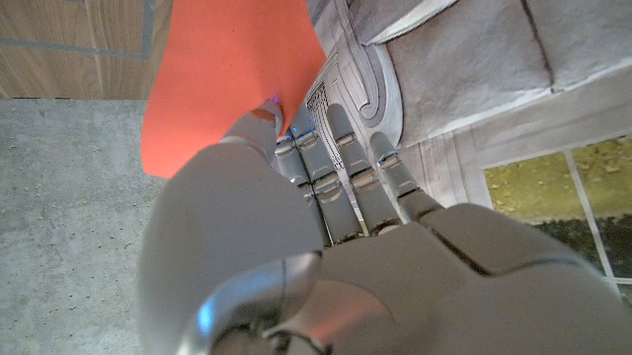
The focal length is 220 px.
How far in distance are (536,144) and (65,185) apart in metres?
0.971

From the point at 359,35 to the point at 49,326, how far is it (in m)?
0.915

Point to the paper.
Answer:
[227,73]

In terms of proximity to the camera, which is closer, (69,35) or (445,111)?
(445,111)

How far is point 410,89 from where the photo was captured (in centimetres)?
37.2

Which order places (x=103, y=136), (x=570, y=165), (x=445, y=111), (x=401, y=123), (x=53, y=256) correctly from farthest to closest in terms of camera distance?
(x=103, y=136) > (x=53, y=256) > (x=401, y=123) > (x=445, y=111) > (x=570, y=165)

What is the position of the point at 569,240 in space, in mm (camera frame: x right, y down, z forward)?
(282, 57, 240)

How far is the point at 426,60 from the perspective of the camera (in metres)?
0.342

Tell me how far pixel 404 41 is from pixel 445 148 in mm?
171

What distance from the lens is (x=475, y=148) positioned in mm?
306

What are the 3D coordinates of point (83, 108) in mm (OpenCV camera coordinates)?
(-649, -194, 625)

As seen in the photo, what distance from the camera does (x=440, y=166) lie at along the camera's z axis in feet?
1.119

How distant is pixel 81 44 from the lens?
0.460 metres

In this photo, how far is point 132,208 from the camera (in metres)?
0.659

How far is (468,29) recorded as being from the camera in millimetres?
293

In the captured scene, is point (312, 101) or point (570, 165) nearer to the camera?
point (570, 165)

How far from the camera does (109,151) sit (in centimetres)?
64.6

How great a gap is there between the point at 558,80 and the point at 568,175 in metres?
0.098
